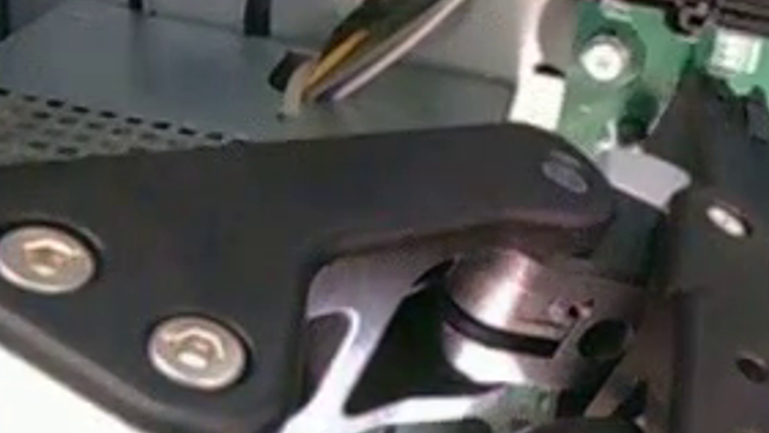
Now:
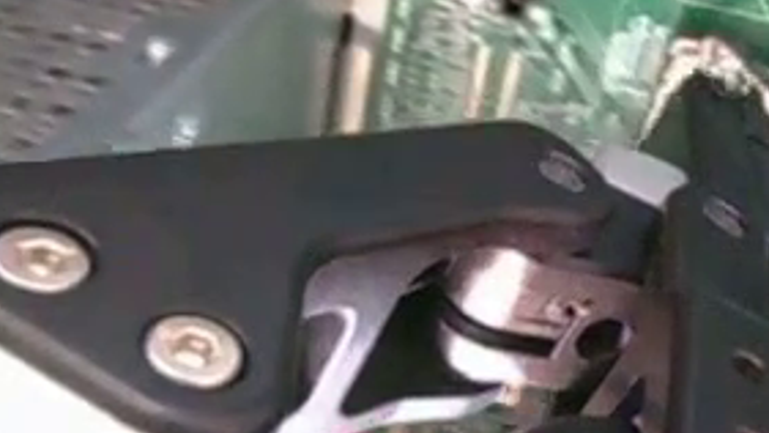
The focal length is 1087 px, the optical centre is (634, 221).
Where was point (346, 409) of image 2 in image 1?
on the gripper
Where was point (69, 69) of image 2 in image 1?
hidden
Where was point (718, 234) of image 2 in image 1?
on the gripper
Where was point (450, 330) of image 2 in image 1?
moved
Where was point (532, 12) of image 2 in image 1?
hidden
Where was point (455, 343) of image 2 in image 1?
moved
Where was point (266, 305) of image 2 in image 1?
on the gripper
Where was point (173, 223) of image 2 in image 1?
on the gripper
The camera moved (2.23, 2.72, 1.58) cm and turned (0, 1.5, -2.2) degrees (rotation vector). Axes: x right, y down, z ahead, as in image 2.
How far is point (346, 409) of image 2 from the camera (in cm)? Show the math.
Match in image 1: it moves with the camera, so can't triangulate
Depth by eye: about 10.1 cm
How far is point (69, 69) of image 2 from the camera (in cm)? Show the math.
Match in image 1: hidden, so can't triangulate
Depth by eye: about 12.5 cm
